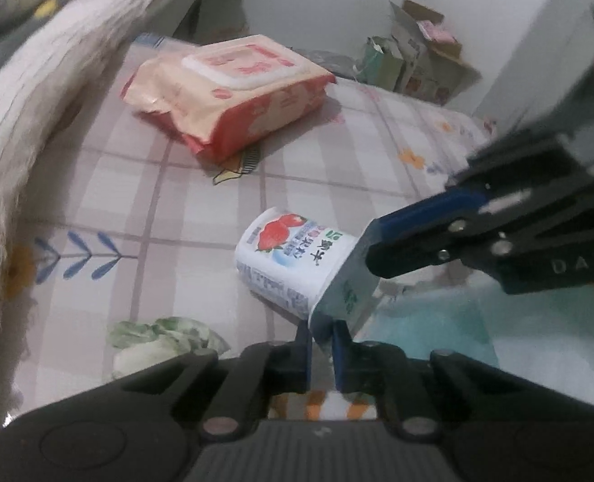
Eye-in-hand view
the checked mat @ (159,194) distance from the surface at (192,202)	1.0 inches.
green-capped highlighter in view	False.
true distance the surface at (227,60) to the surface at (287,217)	7.1 inches.
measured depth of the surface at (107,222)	7.7 inches.
